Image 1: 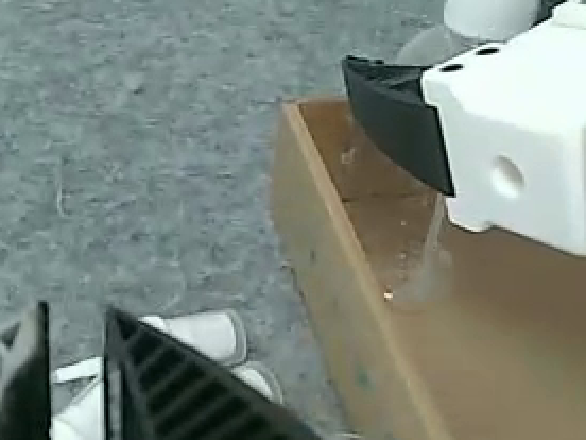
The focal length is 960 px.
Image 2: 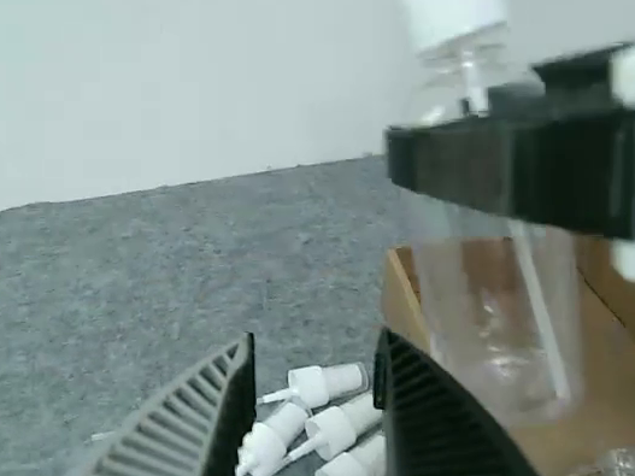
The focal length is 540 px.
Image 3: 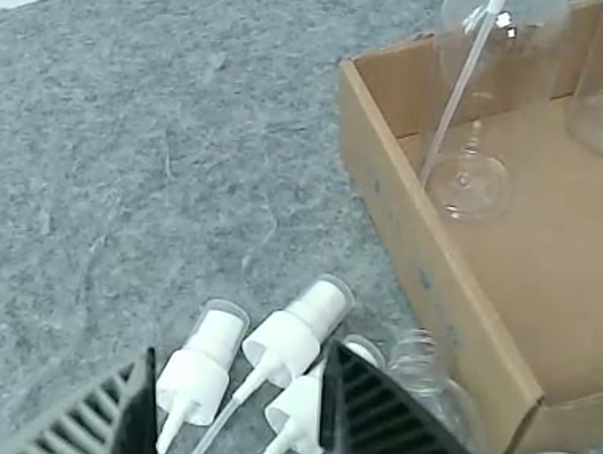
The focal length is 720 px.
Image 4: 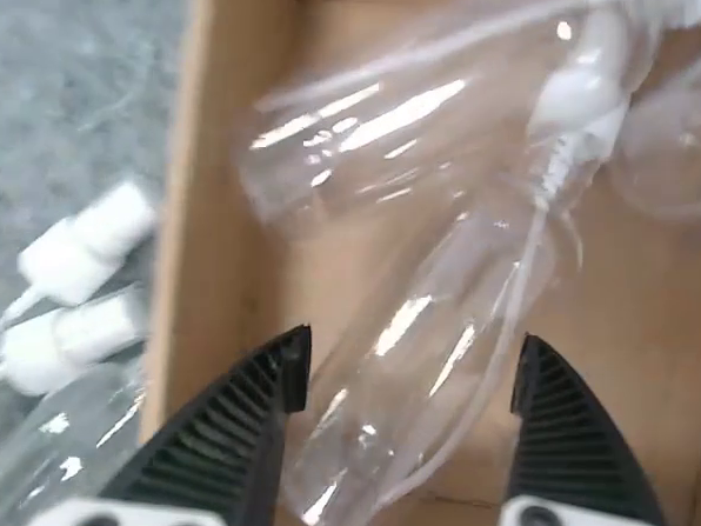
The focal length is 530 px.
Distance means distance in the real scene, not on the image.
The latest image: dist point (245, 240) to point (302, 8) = 9 centimeters
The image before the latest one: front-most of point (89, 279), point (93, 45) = point (89, 279)
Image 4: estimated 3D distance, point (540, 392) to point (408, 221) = 9 centimeters
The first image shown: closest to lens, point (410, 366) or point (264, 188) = point (410, 366)
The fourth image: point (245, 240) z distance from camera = 17 centimeters
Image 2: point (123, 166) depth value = 49 centimeters
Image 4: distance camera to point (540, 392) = 11 centimeters
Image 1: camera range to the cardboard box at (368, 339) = 28 centimeters
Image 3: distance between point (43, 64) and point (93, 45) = 3 centimeters
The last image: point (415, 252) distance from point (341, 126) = 5 centimeters
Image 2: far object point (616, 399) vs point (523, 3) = point (523, 3)
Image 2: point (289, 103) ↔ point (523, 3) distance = 22 centimeters
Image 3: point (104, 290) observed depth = 27 centimeters
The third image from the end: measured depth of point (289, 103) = 49 centimeters
